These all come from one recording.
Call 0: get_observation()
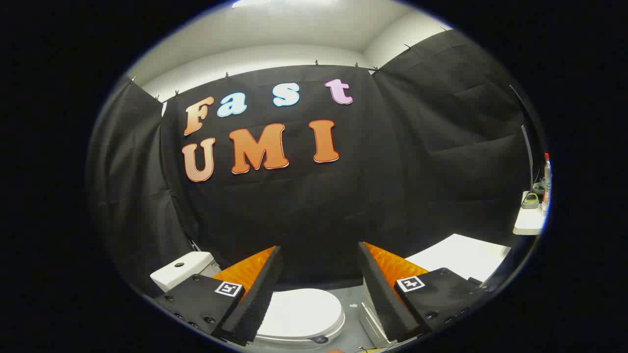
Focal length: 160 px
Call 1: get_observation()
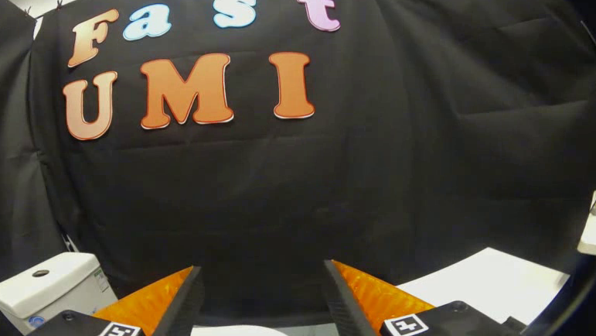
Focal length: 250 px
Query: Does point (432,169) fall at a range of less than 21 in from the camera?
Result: no
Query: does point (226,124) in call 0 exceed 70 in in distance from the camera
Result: no
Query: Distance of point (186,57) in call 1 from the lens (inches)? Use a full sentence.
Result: Point (186,57) in call 1 sits 35.9 in from the camera.
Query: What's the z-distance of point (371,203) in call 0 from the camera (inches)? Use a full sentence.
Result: The range from the camera to point (371,203) in call 0 is 40.2 in.
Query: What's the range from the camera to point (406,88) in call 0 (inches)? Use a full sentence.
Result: The camera depth at point (406,88) in call 0 is 37.2 in.
